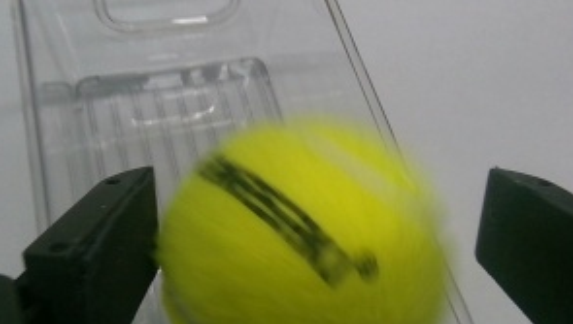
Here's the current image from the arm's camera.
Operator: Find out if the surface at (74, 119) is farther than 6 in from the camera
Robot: yes
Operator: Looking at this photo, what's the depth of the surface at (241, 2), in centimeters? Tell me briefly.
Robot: Looking through the camera, the surface at (241, 2) is about 24 cm away.
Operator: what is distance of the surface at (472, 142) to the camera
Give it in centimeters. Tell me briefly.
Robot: The surface at (472, 142) appears at a camera distance of 23 cm.
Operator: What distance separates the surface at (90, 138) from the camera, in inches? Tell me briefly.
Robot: Along the camera's viewing axis, the surface at (90, 138) is 8 in out.
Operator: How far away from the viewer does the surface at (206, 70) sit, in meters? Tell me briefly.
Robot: The surface at (206, 70) sits 0.22 m from the camera.
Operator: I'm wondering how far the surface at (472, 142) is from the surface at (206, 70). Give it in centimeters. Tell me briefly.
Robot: Measured point to point, the surface at (206, 70) and the surface at (472, 142) are 15 cm apart.
